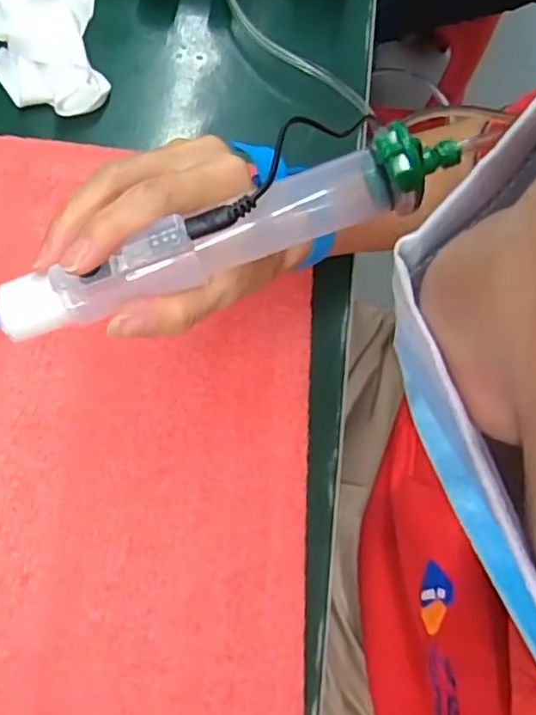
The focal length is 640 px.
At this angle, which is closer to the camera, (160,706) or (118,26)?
(160,706)

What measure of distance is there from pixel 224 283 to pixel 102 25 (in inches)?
10.54

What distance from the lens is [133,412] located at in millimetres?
352

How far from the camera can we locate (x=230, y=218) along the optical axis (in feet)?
0.725

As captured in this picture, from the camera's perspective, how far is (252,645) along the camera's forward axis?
0.343 meters

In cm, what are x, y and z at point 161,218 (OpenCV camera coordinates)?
(-3.8, -5.0, 22.1)

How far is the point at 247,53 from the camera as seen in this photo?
1.381 ft

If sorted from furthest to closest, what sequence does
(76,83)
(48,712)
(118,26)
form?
1. (118,26)
2. (76,83)
3. (48,712)

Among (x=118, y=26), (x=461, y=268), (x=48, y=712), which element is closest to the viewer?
(x=461, y=268)

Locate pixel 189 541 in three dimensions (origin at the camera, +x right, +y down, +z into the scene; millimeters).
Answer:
(-42, 90, 347)

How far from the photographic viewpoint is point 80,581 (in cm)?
33.4

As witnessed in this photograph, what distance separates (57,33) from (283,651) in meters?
0.368

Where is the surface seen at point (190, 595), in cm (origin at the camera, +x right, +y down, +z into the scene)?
(-4.0, 11.4, 34.2)

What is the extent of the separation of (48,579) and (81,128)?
0.258 meters

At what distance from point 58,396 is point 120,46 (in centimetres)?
23.8

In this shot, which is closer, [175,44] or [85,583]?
[85,583]

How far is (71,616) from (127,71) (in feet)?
1.055

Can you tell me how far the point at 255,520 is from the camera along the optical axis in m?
0.354

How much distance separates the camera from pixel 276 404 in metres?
0.367

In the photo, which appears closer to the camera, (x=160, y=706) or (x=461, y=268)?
(x=461, y=268)

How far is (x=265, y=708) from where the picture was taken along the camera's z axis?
0.341m

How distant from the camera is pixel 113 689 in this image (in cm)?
33.0

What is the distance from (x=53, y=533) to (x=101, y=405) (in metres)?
0.066
